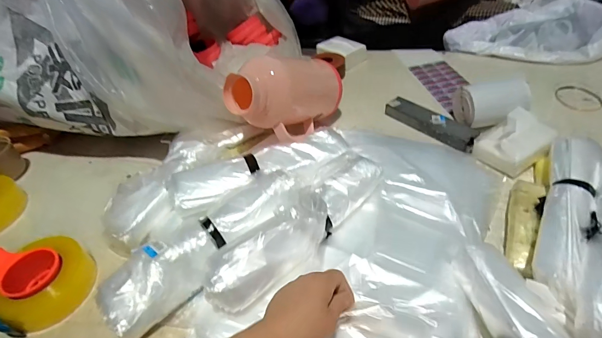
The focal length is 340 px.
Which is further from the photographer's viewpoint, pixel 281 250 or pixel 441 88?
pixel 441 88

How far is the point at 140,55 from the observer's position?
0.592 metres

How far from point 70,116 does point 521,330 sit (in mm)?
799

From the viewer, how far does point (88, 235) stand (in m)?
0.611

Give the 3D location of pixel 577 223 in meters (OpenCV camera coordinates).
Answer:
(0.355, 0.071, 0.441)

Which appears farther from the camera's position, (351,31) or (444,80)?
(351,31)

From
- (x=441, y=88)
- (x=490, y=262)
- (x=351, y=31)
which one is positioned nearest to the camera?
(x=490, y=262)

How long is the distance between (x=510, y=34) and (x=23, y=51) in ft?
4.089

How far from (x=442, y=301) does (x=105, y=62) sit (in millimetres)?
660

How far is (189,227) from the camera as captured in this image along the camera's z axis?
0.501 m

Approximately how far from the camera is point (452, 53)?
0.937 metres

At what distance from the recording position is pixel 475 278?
419mm

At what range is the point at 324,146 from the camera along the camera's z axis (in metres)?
0.615

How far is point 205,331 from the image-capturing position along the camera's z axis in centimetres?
43.4

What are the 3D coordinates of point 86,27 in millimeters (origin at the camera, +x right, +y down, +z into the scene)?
(-371, -245, 595)

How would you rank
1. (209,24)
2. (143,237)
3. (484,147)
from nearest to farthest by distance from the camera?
1. (143,237)
2. (484,147)
3. (209,24)

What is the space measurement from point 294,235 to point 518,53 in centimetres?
80.1

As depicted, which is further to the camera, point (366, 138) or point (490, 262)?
point (366, 138)

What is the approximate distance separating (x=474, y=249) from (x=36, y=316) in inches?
23.59

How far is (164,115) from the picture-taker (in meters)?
0.652

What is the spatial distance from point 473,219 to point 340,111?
1.283 feet

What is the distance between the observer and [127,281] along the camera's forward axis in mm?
449

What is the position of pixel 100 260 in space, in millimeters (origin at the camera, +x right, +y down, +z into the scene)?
(-330, 150, 567)
